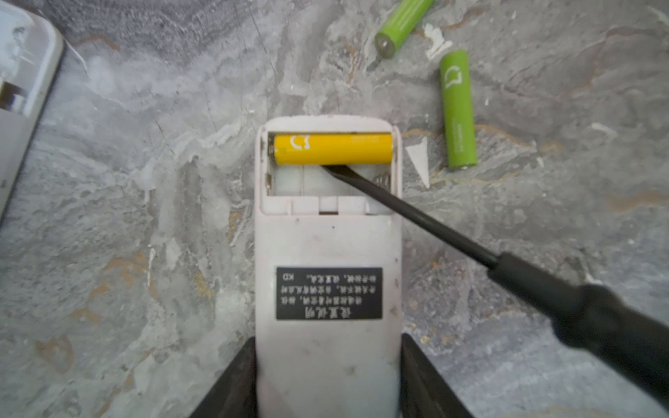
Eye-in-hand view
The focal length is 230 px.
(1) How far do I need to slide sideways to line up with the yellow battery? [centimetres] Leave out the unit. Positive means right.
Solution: 0.3
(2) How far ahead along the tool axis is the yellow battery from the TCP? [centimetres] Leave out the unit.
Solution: 2.2
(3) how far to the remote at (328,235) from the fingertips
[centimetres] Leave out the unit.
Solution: 4.6
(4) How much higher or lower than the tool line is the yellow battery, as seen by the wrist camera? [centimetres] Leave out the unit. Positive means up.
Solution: 7.0
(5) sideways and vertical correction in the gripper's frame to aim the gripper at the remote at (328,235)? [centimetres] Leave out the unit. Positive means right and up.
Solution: 0.1, 4.6
